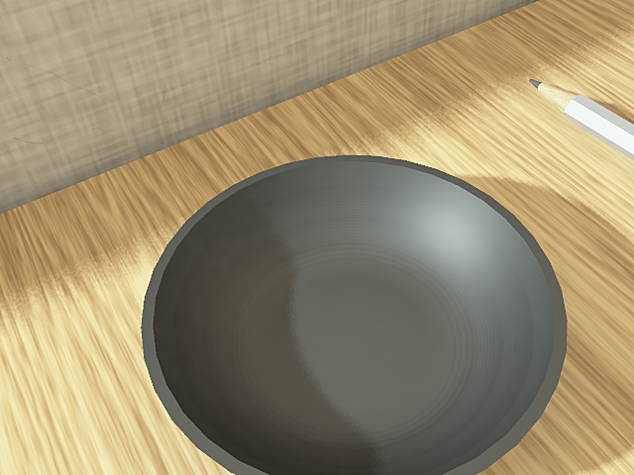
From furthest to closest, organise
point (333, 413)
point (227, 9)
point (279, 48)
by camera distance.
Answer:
point (279, 48) → point (227, 9) → point (333, 413)

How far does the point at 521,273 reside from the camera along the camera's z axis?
17.9cm

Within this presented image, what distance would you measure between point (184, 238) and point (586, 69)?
185mm

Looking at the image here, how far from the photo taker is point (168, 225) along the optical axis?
0.733ft

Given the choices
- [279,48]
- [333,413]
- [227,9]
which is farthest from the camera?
[279,48]

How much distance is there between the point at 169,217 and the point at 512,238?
113 mm

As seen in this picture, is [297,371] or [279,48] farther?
[279,48]

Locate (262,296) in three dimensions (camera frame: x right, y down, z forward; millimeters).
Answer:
(-16, 17, 196)

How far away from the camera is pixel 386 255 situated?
0.669 feet

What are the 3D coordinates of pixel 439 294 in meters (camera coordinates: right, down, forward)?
(0.036, 0.017, 0.194)

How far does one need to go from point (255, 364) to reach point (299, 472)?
0.130 feet

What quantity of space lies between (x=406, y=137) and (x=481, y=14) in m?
0.093

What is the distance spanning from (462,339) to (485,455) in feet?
0.152

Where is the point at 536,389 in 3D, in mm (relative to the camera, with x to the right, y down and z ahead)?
(50, 35, 152)

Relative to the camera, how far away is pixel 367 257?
0.205 m

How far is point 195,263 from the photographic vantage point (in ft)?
0.616

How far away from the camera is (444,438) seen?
15.9cm

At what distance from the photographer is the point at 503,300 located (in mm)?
181

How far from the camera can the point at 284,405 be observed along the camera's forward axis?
0.569 ft

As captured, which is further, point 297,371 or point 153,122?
point 153,122

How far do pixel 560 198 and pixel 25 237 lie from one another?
18.1cm

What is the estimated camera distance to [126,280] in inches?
8.20
